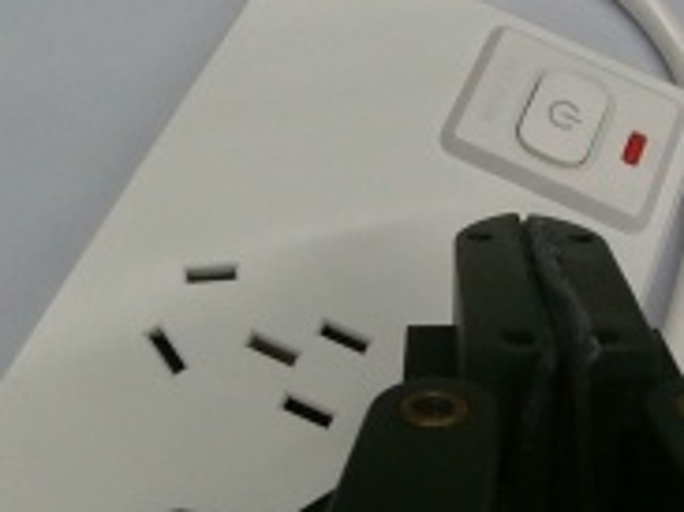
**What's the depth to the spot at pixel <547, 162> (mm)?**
136 millimeters.

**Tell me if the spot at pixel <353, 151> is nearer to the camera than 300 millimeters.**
Yes.

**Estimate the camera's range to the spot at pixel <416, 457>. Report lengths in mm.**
67 millimeters.

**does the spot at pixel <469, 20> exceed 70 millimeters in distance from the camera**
Yes.

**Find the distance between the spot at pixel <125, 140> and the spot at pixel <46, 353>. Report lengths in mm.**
55 millimeters.

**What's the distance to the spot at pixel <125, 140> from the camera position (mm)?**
168 millimeters.

